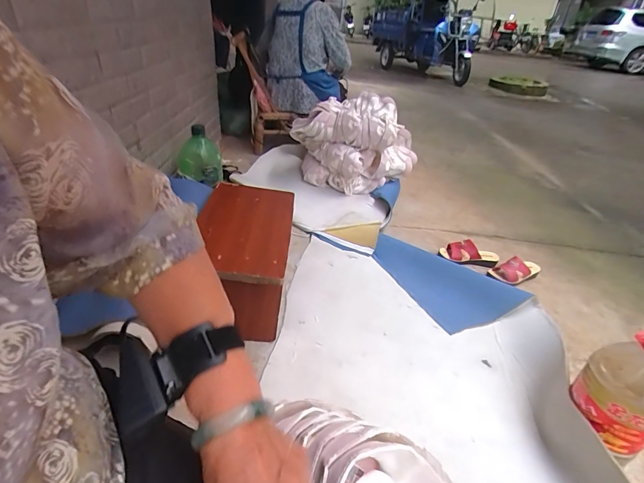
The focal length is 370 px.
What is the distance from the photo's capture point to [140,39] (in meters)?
1.08

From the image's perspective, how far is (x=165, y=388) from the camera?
284 mm

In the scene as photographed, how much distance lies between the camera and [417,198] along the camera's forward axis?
1708mm

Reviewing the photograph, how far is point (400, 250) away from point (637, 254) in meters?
1.08

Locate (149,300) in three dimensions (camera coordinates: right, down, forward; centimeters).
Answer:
(-13.7, 4.7, 29.7)

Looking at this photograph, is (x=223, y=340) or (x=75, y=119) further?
(x=223, y=340)

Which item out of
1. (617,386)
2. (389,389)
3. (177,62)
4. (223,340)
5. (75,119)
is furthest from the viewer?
(177,62)

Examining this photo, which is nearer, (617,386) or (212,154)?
(617,386)

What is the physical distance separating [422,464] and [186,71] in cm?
148.0

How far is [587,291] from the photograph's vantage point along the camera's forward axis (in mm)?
1272

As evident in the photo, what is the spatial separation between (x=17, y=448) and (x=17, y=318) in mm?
62

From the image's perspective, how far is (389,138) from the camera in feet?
5.08

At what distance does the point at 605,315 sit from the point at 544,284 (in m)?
0.19

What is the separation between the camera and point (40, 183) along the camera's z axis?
0.20m

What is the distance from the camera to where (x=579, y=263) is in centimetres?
140.1

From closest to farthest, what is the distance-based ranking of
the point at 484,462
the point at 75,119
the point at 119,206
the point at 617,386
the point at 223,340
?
the point at 75,119 < the point at 119,206 < the point at 223,340 < the point at 617,386 < the point at 484,462

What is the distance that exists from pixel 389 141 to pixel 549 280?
79.8 centimetres

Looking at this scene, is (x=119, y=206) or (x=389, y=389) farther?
(x=389, y=389)

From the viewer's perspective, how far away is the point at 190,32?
4.686ft

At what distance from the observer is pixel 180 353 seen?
0.29m

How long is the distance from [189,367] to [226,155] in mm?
1829

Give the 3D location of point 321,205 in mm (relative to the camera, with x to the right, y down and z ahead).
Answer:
(-2, -156, 1599)

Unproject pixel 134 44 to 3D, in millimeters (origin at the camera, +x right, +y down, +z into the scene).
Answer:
(-529, -556, 1047)
